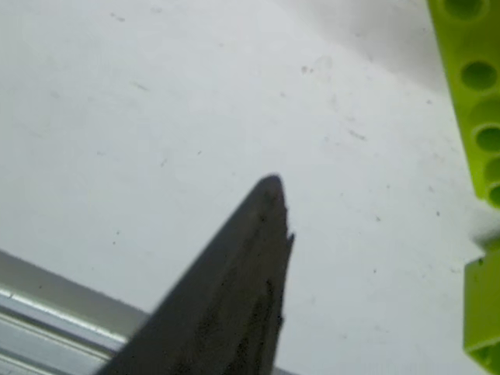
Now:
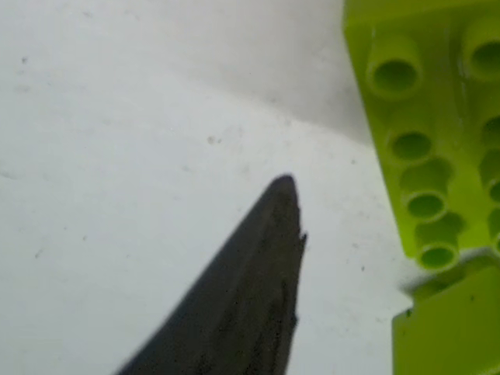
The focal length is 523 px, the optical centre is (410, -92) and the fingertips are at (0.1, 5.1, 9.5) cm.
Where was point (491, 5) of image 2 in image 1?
out of view
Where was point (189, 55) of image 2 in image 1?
out of view
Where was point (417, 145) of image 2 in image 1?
[485, 77]
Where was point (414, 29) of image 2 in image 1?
out of view
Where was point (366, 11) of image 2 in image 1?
out of view
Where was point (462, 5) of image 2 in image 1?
out of view
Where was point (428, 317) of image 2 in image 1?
[499, 268]
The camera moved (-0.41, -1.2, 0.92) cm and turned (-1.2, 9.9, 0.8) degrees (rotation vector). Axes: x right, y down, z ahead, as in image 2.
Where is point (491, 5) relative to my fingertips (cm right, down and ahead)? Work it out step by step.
Match in image 1: out of view, so can't triangulate
Depth ≈ 8.7 cm
Right of the camera = (x − centre x) × depth ÷ focal length = (491 − 410) × 8.7 ÷ 523 = 1.3 cm
Down from the camera = (y − centre y) × depth ÷ focal length = (5 − (-92)) × 8.7 ÷ 523 = 1.6 cm
Offset = (right, down, depth) − fingertips = (1.3, 1.6, 8.7) − (0.1, 5.1, 9.5) = (1.2, -3.5, -0.8) cm
Between the fingers? no
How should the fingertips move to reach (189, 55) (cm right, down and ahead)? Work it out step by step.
Match in image 1: out of view, so can't triangulate
Depth ≈ 10.1 cm
Right of the camera = (x − centre x) × depth ÷ focal length = (189 − 410) × 10.1 ÷ 523 = -4.3 cm
Down from the camera = (y − centre y) × depth ÷ focal length = (55 − (-92)) × 10.1 ÷ 523 = 2.8 cm
Offset = (right, down, depth) − fingertips = (-4.3, 2.8, 10.1) − (0.1, 5.1, 9.5) = (-4.4, -2.3, 0.6) cm
Between the fingers? no
